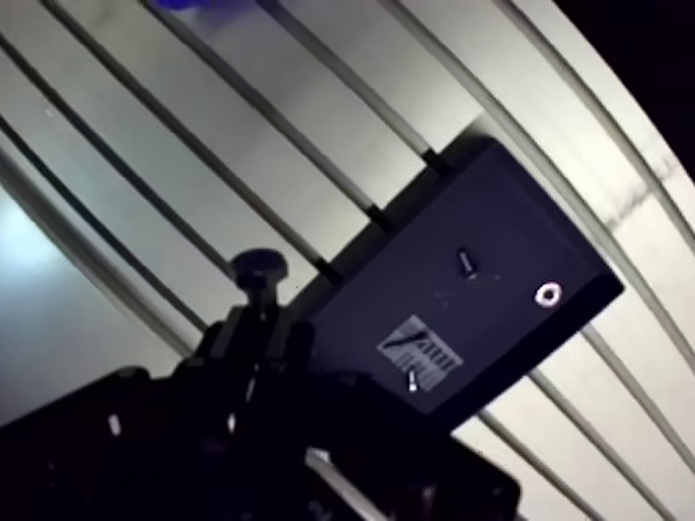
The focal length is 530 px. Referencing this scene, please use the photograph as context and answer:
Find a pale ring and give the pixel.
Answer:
[547, 294]

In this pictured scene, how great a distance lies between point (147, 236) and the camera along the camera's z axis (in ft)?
1.179

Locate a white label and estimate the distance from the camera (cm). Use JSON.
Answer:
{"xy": [423, 347], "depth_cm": 35.5}

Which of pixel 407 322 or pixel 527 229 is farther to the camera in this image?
pixel 407 322

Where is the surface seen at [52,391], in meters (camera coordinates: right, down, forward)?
(-0.265, 0.115, 0.412)

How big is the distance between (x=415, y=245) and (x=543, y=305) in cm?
9.5

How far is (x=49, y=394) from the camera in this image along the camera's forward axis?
1.357ft

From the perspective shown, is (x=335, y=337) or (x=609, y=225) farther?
(x=335, y=337)

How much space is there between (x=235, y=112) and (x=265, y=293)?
7.54 inches

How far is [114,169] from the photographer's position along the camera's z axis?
1.136 ft

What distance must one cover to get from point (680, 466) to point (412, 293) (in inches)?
11.71

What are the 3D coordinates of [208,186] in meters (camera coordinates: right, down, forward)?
(-0.092, -0.049, 0.342)

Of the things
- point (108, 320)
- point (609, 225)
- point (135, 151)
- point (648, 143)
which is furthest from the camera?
point (108, 320)

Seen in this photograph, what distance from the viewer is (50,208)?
36.4 centimetres

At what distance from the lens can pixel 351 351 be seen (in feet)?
1.187

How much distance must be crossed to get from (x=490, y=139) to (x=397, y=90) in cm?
6.3

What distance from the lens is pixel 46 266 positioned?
1.203ft

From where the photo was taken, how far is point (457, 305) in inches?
13.46

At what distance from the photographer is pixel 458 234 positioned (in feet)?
1.068
